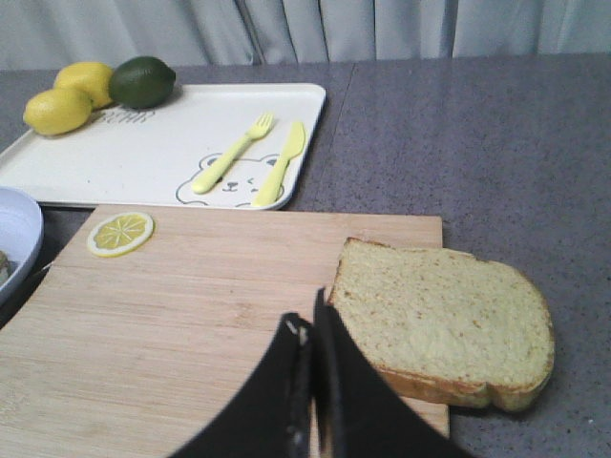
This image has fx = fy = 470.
how far from the wooden cutting board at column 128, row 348 are the gripper tips right now
[cm] Answer in JSON.
Answer:
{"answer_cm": 25.9}
To get my fingers lined up with the bread at column 452, row 324, which way and how far do I move sideways, in cm? Answer in JSON. Count right as positive.
Answer:
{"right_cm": 9.1}
How far apart sideways are the gripper tips and the lemon slice, and in what direction, in cm? Answer in JSON. Use signs: + is right.
Answer:
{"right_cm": -16.7}
